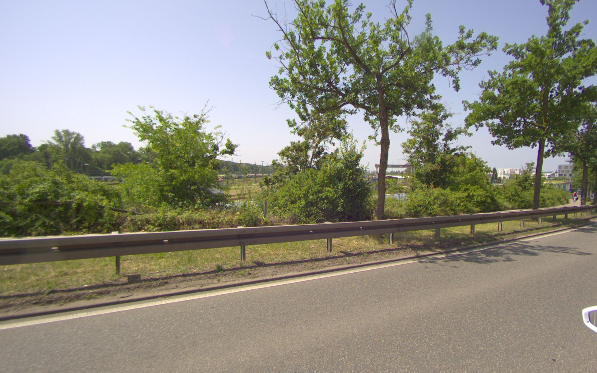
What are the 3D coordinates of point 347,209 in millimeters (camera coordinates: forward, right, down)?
(11639, 1764, 758)

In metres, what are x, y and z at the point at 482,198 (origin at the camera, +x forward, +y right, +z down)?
(18.69, 11.10, 0.57)

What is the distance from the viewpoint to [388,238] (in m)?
7.83

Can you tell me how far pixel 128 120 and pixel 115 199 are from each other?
7.86 ft

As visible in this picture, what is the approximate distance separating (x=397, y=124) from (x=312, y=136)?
9.17 meters

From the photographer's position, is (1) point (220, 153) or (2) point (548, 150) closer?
(1) point (220, 153)

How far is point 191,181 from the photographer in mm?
11728

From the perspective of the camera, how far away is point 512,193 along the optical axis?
22488mm

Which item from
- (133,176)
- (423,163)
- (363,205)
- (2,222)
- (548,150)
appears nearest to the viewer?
(2,222)

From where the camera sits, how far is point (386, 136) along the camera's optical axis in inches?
322

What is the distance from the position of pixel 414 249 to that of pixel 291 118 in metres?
5.69

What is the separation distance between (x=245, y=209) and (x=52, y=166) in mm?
5526

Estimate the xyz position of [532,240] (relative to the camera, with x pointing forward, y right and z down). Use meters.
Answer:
(9.29, 7.02, 1.52)

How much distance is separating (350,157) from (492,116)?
8.12 m

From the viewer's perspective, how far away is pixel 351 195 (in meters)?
11.8

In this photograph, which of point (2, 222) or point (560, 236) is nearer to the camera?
point (2, 222)

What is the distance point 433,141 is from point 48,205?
746 inches

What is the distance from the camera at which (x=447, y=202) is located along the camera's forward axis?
16112mm

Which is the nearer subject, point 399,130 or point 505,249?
point 505,249

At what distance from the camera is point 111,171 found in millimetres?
8916

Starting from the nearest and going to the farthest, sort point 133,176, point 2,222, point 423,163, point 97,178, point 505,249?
point 2,222 → point 505,249 → point 97,178 → point 133,176 → point 423,163

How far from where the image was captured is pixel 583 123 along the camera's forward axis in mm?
21761

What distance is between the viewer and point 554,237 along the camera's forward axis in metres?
10.1
